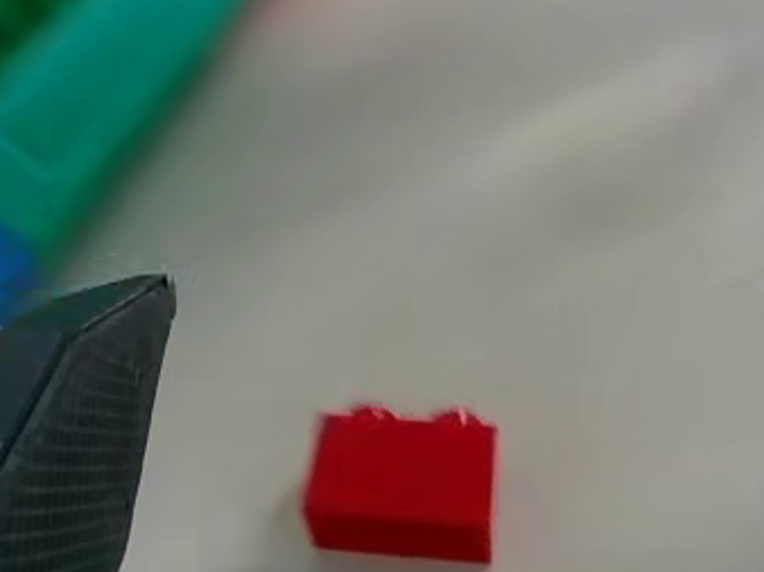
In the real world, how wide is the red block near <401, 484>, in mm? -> It's about 31 millimeters across.
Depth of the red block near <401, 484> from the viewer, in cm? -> Somewhere near 14.9 centimeters.
